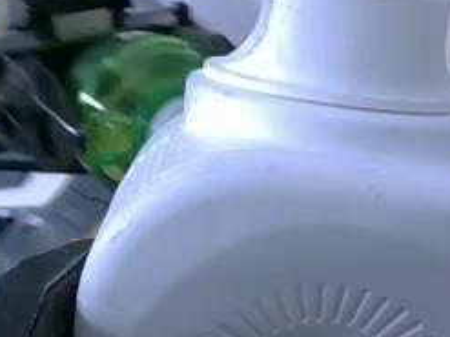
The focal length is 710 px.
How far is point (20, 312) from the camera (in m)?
0.076
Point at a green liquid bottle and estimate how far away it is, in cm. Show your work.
Pixel: (128, 79)
Edges: (85, 135), (170, 37)
Apparent size = sqrt((170 - 85)^2 + (135 - 37)^2) = 130 px
True size: about 4.0 cm
Depth = focal length * true size / apparent size = 710 * 4.0 / 130 = 21.8 cm
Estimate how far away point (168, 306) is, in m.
0.076
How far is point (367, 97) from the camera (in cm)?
7.9
